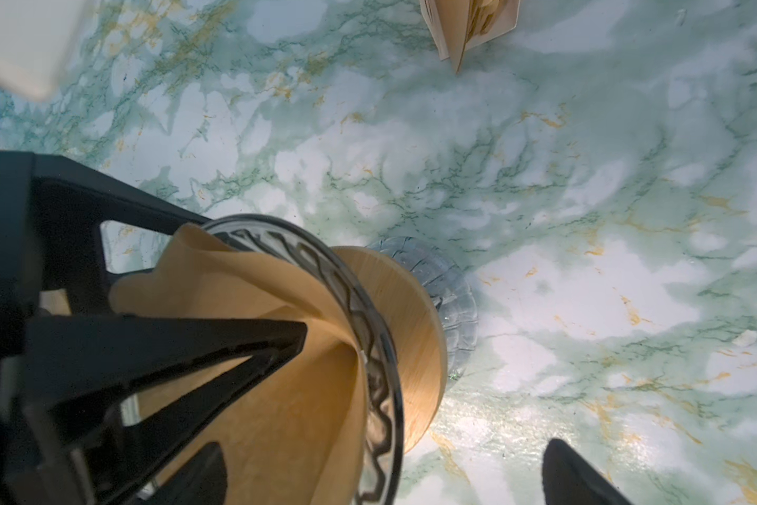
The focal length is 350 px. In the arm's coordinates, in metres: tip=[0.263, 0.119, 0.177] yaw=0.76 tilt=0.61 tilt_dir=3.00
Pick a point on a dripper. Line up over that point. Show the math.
Dripper: at (386, 405)
Where the gripper would land: (380, 458)
Error right in the image ~ 0.002 m
Error up in the image ~ 0.014 m
Image right, in the arm's axes = (cos(yaw), sin(yaw)) = (cos(0.76), sin(0.76)) = (0.725, 0.689)
Image up, in the arm's axes = (-sin(yaw), cos(yaw)) = (-0.689, 0.725)
Move = error right * image right + error up * image up = 0.002 * (0.725, 0.689) + 0.014 * (-0.689, 0.725) = (-0.008, 0.012) m
New position = tip + move = (0.263, 0.119) + (-0.008, 0.012) = (0.255, 0.131) m
Distance to move = sqrt((-0.008)**2 + 0.012**2) = 0.014 m
Lined up already (within 0.02 m)? 0.014 < 0.02, so yes
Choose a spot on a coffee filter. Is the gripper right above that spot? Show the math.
Coffee filter: at (286, 443)
Where the gripper would land: (380, 458)
Error right in the image ~ -0.051 m
Error up in the image ~ -0.017 m, ignoring height (the point only appears above the landing spot because of the viewpoint)
Image right, in the arm's axes = (cos(yaw), sin(yaw)) = (cos(0.76), sin(0.76)) = (0.725, 0.689)
Image up, in the arm's axes = (-sin(yaw), cos(yaw)) = (-0.689, 0.725)
Move = error right * image right + error up * image up = -0.051 * (0.725, 0.689) + (-0.017) * (-0.689, 0.725) = (-0.025, -0.047) m
New position = tip + move = (0.263, 0.119) + (-0.025, -0.047) = (0.238, 0.072) m
Distance to move = sqrt((-0.025)**2 + (-0.047)**2) = 0.053 m
Lined up (within 0.02 m)? 0.053 >= 0.02, so no
